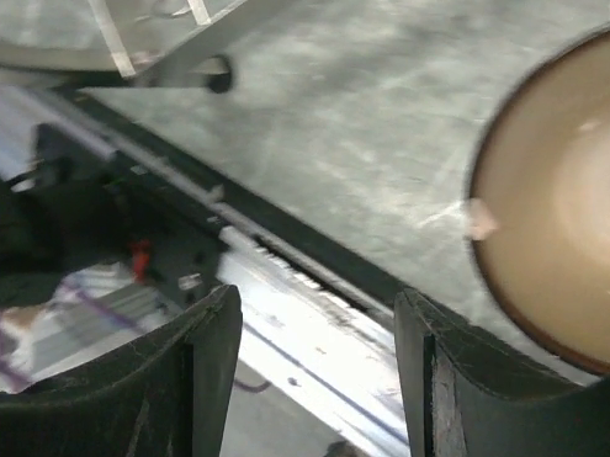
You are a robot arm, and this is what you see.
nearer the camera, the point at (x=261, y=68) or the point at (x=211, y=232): the point at (x=261, y=68)
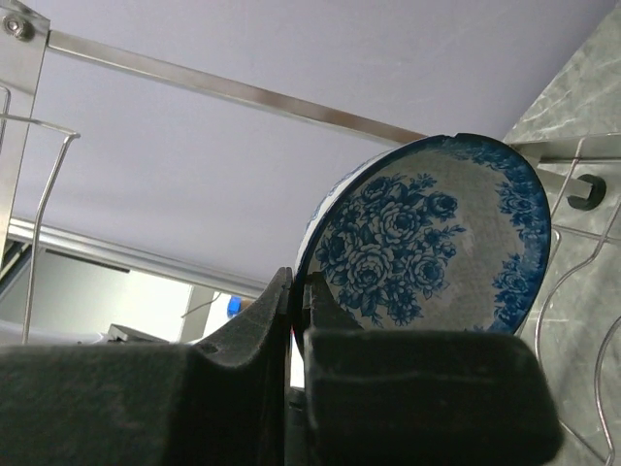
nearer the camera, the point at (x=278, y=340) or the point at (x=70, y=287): the point at (x=278, y=340)
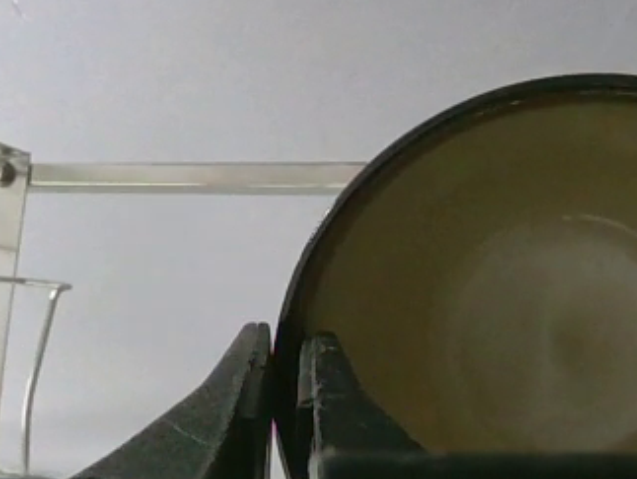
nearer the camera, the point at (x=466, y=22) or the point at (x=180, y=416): the point at (x=180, y=416)
